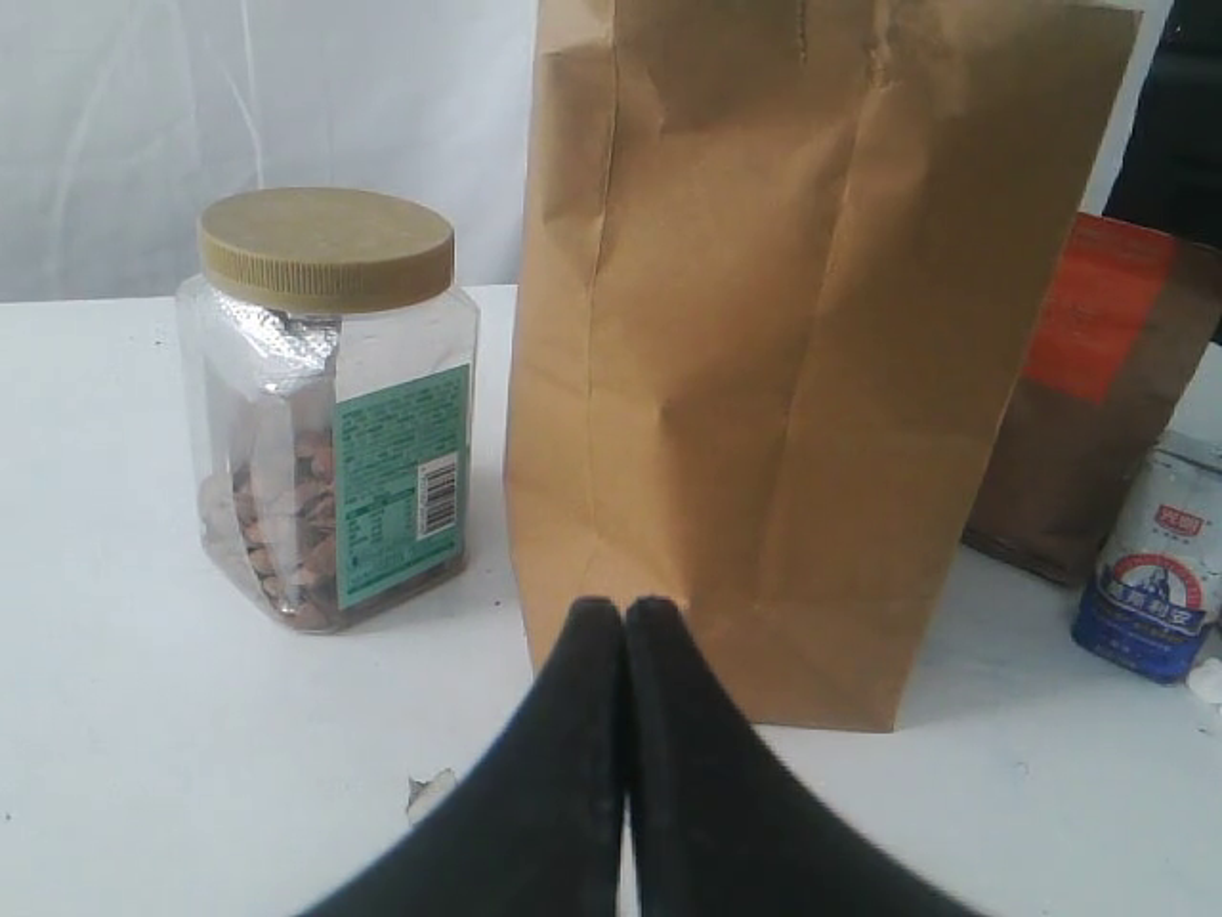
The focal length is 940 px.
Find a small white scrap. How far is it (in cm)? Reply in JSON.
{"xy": [1207, 677], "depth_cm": 42.3}
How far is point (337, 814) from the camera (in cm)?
31.6
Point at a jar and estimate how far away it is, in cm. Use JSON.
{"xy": [329, 329], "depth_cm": 33.6}
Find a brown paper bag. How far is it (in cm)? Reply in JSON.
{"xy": [799, 209], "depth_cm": 27.0}
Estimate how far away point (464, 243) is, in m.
0.84
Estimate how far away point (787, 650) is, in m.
0.35
